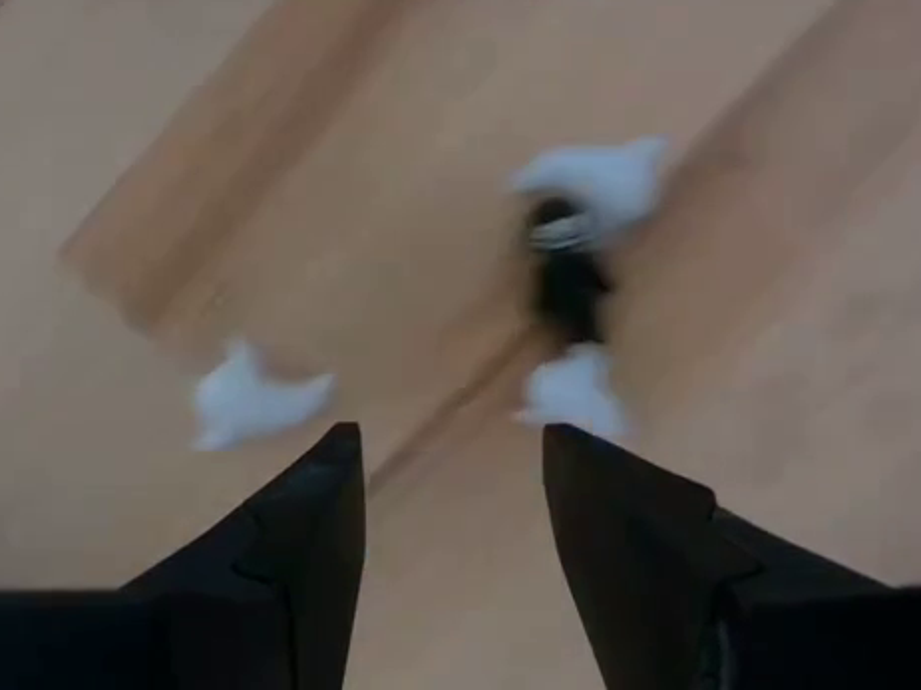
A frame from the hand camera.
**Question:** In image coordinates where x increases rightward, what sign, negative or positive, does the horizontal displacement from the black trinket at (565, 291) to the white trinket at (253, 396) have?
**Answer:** negative

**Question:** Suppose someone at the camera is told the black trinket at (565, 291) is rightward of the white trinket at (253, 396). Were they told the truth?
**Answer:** yes

